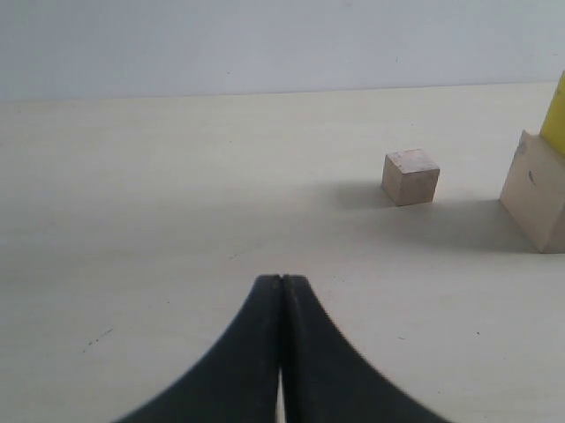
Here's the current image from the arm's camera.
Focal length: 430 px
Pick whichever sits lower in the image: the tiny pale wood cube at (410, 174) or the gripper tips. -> the gripper tips
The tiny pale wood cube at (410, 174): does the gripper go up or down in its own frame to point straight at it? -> down
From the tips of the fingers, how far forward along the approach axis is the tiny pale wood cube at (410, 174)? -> around 0.295 meters
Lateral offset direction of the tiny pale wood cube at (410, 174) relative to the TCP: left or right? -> right
